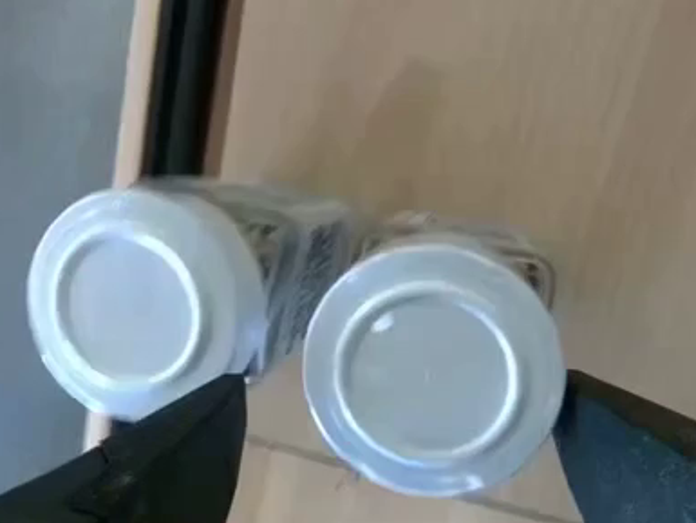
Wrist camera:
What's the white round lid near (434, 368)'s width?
0.043 meters
